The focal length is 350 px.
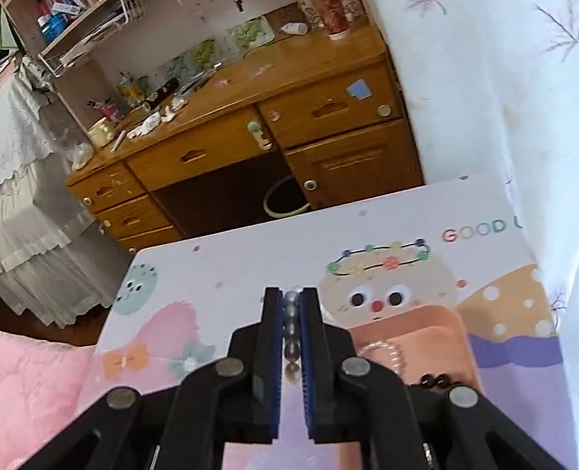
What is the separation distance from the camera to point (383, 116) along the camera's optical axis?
2.641ft

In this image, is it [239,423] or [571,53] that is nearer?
[239,423]

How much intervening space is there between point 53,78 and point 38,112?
0.497ft

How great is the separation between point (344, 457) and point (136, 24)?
1537 mm

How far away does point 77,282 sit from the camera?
1.507m

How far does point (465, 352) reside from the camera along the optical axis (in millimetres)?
276

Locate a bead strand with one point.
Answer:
(291,336)

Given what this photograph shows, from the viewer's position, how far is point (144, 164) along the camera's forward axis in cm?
101.3

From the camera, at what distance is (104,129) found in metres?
1.097

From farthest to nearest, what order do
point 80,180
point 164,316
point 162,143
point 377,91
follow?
point 80,180 → point 162,143 → point 377,91 → point 164,316

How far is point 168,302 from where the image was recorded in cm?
53.7

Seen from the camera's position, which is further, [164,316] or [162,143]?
[162,143]

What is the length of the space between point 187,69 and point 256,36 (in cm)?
33.6

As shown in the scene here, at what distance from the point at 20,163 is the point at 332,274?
135.6cm

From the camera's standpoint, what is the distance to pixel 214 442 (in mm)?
59

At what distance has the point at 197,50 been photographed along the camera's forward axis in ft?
4.062

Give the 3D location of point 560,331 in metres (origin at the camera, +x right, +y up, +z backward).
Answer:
(0.253, -0.097, -0.247)

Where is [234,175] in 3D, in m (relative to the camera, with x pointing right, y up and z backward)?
(-0.215, 0.232, -1.353)
